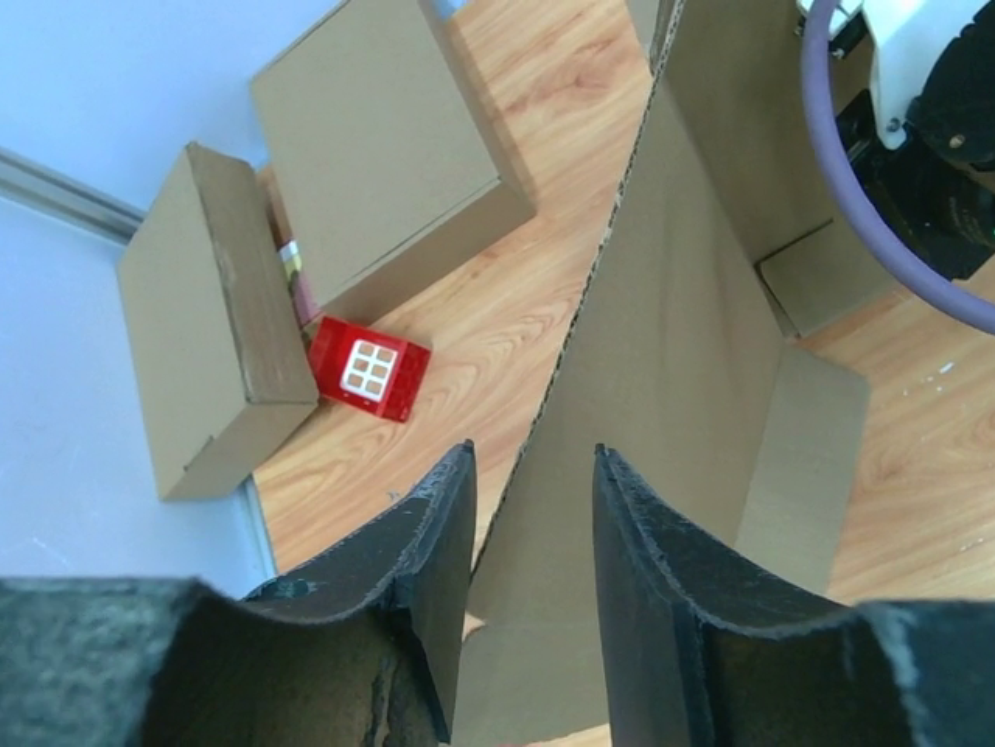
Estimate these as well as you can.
Prompt: To drag the cardboard at (x=686, y=388) away from the centre of the photo, which way should it be pulled, left or right?
A: left
B: right
Response: B

Prompt: Which side of the image centre is crowded by the cardboard at (x=686, y=388), left or right?
A: left
B: right
Response: B

Prompt: Going to the red block at (x=370, y=364) and then back again, does the gripper move rightward first, in the camera's view?
A: no
B: yes
Response: A

Prompt: If a pan meant to centre the box at (x=229, y=392) went the wrong way, which edge of the view would the box at (x=229, y=392) drift toward, left or right?
A: right
B: left
Response: B

